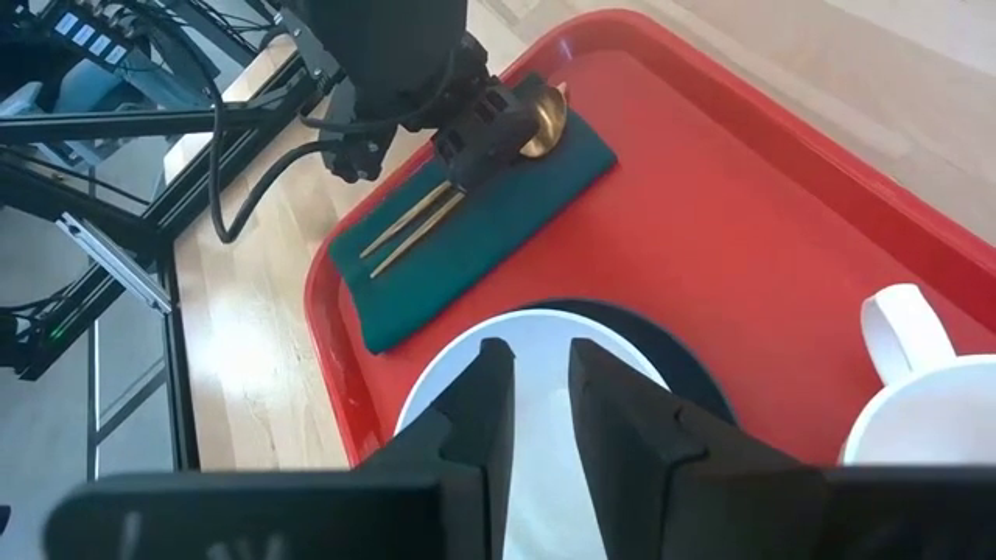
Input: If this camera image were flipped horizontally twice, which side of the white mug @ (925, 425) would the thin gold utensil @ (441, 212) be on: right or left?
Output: Left
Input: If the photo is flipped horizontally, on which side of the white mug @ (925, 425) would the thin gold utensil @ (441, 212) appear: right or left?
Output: Right
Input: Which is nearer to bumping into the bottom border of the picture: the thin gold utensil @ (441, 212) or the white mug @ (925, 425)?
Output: The white mug
